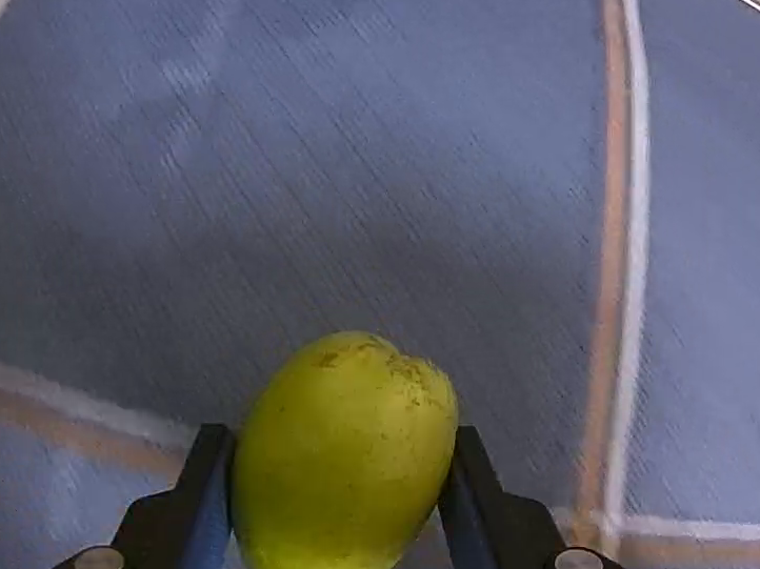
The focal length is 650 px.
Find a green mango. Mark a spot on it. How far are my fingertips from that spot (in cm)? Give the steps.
Where the fingertips would meet: pixel (327, 437), depth: about 13.1 cm
Green mango: pixel (345, 444), depth: about 9.3 cm
Forward = object depth - fingertip depth = 9.3 - 13.1 = -3.8 cm
Right of the fingertips: about 0.3 cm
Down from the fingertips: about -0.9 cm
Distance = sqrt(forward^2 + right^2 + down^2) = sqrt((-3.8)^2 + 0.3^2 + (-0.9)^2) = 3.9 cm
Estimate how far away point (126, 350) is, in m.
0.139
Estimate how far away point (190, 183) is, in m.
0.152
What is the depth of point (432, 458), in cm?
9.6
